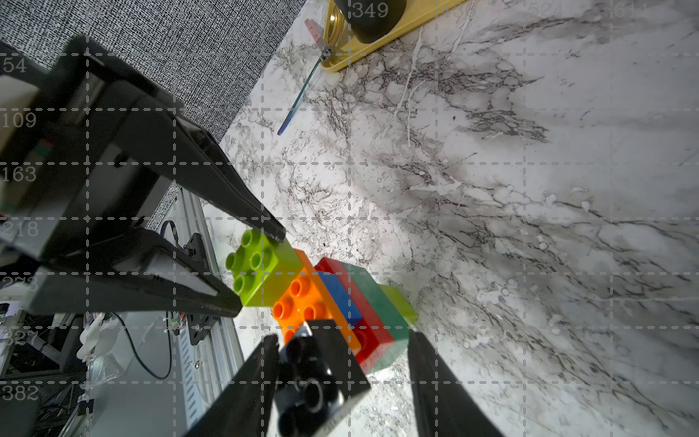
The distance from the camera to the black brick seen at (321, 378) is 9 centimeters.
